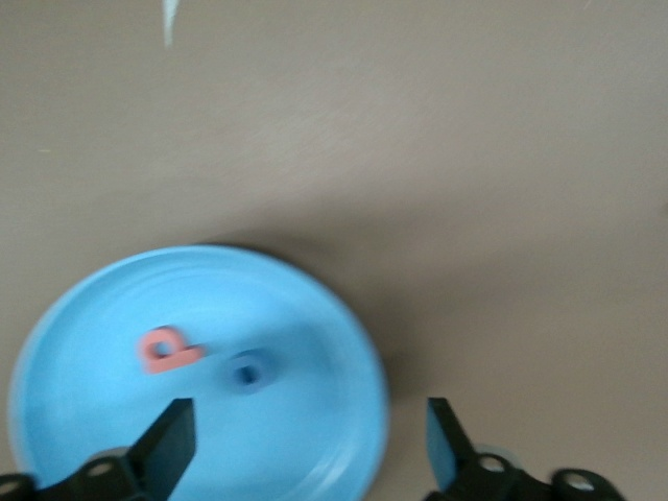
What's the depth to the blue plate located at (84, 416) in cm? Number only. 22.8
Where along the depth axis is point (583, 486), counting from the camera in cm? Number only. 9.3
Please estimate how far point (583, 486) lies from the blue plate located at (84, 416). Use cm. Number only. 24.6
